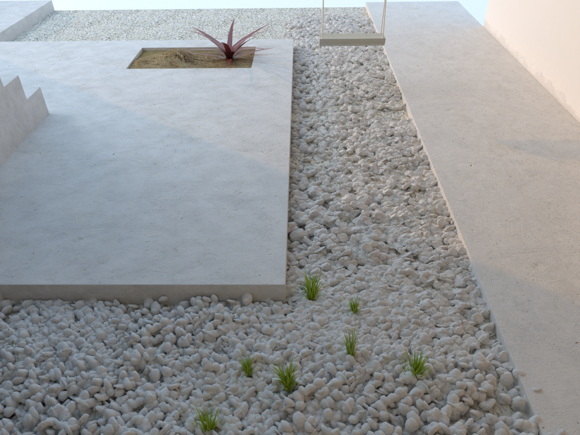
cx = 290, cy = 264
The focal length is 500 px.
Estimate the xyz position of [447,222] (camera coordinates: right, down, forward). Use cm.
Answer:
(78, -21, 249)

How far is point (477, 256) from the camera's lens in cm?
226

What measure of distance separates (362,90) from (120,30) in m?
2.99

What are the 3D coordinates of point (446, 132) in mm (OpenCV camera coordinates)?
(1011, -856, 3229)

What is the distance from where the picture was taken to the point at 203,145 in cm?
301

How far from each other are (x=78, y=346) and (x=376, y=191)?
5.54 feet

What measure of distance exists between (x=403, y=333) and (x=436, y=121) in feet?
6.37

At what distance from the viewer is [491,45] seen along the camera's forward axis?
459cm

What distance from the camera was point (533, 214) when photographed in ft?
8.22

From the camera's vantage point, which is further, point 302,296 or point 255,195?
point 255,195

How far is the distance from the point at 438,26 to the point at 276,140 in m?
3.05

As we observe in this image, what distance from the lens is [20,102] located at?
305 centimetres

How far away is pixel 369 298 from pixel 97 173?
1.68 metres

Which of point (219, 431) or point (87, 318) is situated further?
point (87, 318)

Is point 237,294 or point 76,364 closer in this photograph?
point 76,364

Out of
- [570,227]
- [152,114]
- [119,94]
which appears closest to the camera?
[570,227]

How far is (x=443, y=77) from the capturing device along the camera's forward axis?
3971 millimetres

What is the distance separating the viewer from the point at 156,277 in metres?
2.09

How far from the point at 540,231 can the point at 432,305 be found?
0.77 meters

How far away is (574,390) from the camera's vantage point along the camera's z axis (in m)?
1.71

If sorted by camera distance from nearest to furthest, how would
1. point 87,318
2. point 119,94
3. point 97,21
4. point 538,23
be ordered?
point 87,318
point 119,94
point 538,23
point 97,21

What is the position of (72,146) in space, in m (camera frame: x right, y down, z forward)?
(-1.31, -0.71, 3.02)

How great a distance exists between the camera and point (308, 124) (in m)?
3.40
